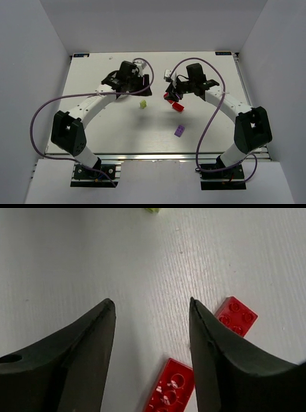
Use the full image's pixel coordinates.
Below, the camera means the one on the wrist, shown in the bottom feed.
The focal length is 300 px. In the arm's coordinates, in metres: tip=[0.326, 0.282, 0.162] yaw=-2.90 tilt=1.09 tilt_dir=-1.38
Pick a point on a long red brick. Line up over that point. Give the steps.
Long red brick: pixel (167, 397)
Where the gripper would land: (142, 319)
Gap right in the picture ≈ 0.022 m
Gap up in the picture ≈ -0.068 m
Picture right, in the arm's axes = (cos(yaw), sin(yaw)) = (cos(-2.90), sin(-2.90)) = (-0.971, -0.239)
Picture up, in the arm's axes = (-sin(yaw), cos(yaw)) = (0.239, -0.971)
Move = gap right × picture right + gap up × picture up = 0.022 × (-0.971, -0.239) + (-0.068) × (0.239, -0.971) = (-0.038, 0.061) m
New position = tip + move = (0.326, 0.282) + (-0.038, 0.061) = (0.288, 0.343) m
Distance to move = √((-0.038)² + 0.061²) = 0.072 m
Lined up to begin with (within 0.02 m)? 0.072 ≥ 0.02, so no
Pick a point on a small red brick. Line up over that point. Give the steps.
Small red brick: pixel (236, 317)
Where the gripper would land: (142, 319)
Gap right in the picture ≈ 0.087 m
Gap up in the picture ≈ 0.003 m
Picture right, in the arm's axes = (cos(yaw), sin(yaw)) = (cos(-2.90), sin(-2.90)) = (-0.971, -0.239)
Picture up, in the arm's axes = (-sin(yaw), cos(yaw)) = (0.239, -0.971)
Move = gap right × picture right + gap up × picture up = 0.087 × (-0.971, -0.239) + 0.003 × (0.239, -0.971) = (-0.084, -0.024) m
New position = tip + move = (0.326, 0.282) + (-0.084, -0.024) = (0.242, 0.258) m
Distance to move = √((-0.084)² + (-0.024)²) = 0.087 m
Lined up to begin with (within 0.02 m)? 0.087 ≥ 0.02, so no
